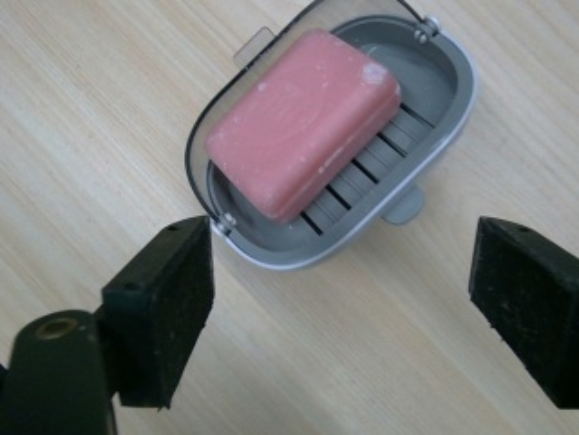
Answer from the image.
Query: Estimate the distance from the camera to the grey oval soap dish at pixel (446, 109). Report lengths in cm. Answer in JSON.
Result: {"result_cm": 17.6}
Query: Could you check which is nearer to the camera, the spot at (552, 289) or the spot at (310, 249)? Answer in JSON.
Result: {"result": "spot at (552, 289)"}
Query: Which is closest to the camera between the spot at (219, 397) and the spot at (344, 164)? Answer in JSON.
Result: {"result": "spot at (344, 164)"}
